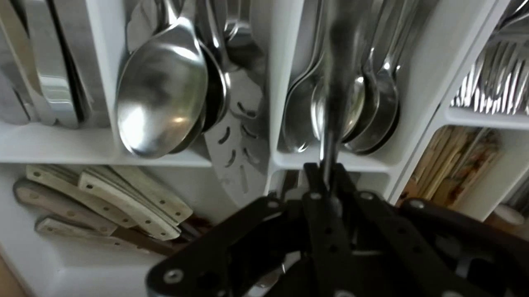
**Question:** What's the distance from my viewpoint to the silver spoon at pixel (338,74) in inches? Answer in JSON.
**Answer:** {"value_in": 5.7}

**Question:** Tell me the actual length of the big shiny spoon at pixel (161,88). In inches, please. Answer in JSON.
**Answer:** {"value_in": 3.6}

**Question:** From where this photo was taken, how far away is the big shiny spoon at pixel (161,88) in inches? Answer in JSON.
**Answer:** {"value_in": 7.9}

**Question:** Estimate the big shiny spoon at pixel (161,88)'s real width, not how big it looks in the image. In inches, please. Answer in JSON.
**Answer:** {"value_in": 2.2}

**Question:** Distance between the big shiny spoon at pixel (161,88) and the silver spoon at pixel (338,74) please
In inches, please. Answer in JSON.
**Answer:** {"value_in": 4.7}

